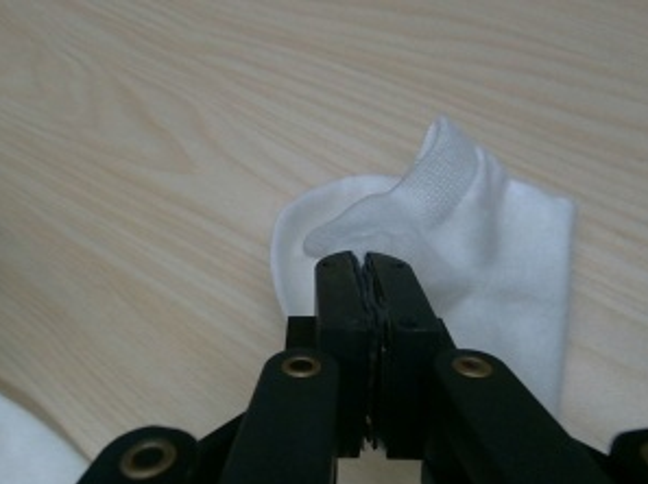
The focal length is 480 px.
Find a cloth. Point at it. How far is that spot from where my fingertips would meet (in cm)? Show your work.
Where the fingertips would meet: pixel (355, 288), depth: about 11.2 cm
Cloth: pixel (459, 219), depth: about 16.2 cm
Forward = object depth - fingertip depth = 16.2 - 11.2 = 5.0 cm
Right of the fingertips: about 3.9 cm
Down from the fingertips: about -2.1 cm
Straight-line distance = sqrt(forward^2 + right^2 + down^2) = sqrt(5.0^2 + 3.9^2 + (-2.1)^2) = 6.7 cm
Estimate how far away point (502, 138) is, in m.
0.188
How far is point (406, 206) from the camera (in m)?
0.162
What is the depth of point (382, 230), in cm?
15.6
